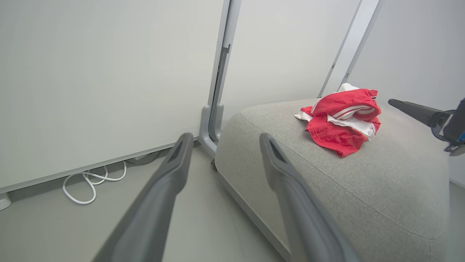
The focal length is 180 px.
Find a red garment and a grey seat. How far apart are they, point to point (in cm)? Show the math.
Red garment: pixel (344, 104), depth ≈ 40.8 cm
Grey seat: pixel (380, 187), depth ≈ 32.6 cm
Gap across the image ≈ 16.7 cm
Depth gap = 40.8 - 32.6 = 8.2 cm
Total distance = sqrt(gap across the image^2 + depth gap^2) = sqrt(16.7^2 + 8.2^2) = 18.6 cm
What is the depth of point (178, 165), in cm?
8.1
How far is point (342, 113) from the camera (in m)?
0.413
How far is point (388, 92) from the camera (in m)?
1.144
